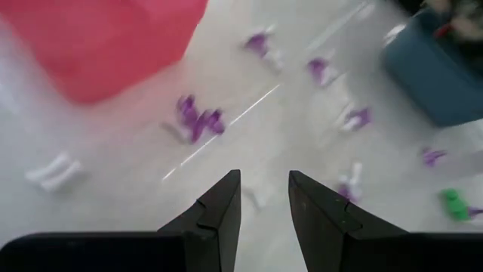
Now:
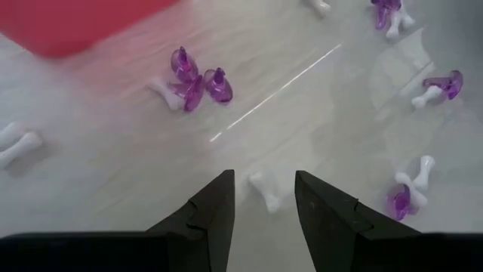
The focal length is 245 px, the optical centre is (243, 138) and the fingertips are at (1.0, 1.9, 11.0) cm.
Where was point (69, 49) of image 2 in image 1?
[101, 98]
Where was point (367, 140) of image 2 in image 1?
[317, 155]
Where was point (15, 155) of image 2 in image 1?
[65, 180]
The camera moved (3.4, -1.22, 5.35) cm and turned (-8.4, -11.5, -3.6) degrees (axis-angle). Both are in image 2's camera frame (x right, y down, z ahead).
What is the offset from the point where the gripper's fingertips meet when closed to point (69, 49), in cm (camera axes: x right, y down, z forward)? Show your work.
Match in image 1: (101, 98)
Lens distortion: small
Corrected for the turn = (101, 98) rotated by (8.4, 11.5, 3.6) degrees = (160, 58)
Disparity in x = 160 - 69 = 91 px
Pixels from centre = 160 - 243 = -83 px
Depth = (focal length * move right - pixels from centre * move ahead) / disparity = (245 * 3.4 - (-83) * 5.35) / 91 = (833 - (-444.05)) / 91 = 1277.05 / 91 = 14.0 cm
Right of the camera = (x - centre x) * depth / focal length = (69 - 243) * 14.0 / 245 = -9.9 cm
Down from the camera = (y - centre y) * depth / focal length = (49 - 138) * 14.0 / 245 = -5.1 cm
Offset = (right, down, depth) - fingertips = (-9.9, -5.1, 14.0) - (1.0, 1.9, 11.0) = (-10.9, -7.0, 3.0) cm
Would the fingertips close on that exact spot? no
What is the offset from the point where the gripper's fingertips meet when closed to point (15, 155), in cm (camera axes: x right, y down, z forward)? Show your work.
Match in image 1: (65, 180)
Lens distortion: small
Corrected for the turn = (65, 180) rotated by (8.4, 11.5, 3.6) degrees = (132, 133)
Disparity in x = 132 - 15 = 117 px
Pixels from centre = 132 - 243 = -111 px
Depth = (focal length * move right - pixels from centre * move ahead) / disparity = (245 * 3.4 - (-111) * 5.35) / 117 = (833 - (-593.85)) / 117 = 1426.85 / 117 = 12.2 cm
Right of the camera: about -11.5 cm
Down from the camera: about 0.9 cm
Offset = (right, down, depth) - fingertips = (-11.5, 0.9, 12.2) - (1.0, 1.9, 11.0) = (-12.5, -1.0, 1.2) cm
Would the fingertips close on that exact spot? no
